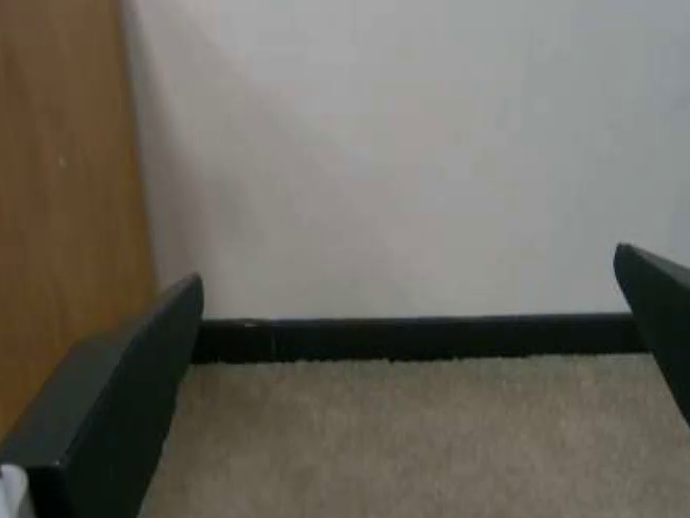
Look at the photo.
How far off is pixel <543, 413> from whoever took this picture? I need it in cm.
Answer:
Pixel <543, 413> sits about 67.7 cm away.
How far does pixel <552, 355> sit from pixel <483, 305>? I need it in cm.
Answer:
~12.6 cm
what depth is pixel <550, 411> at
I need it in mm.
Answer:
Depth: 679 mm.
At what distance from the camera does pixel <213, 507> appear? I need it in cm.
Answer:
Pixel <213, 507> sits about 58.8 cm away.
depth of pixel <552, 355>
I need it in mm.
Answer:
Maybe 749 mm.
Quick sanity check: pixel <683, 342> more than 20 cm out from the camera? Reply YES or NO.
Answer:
NO
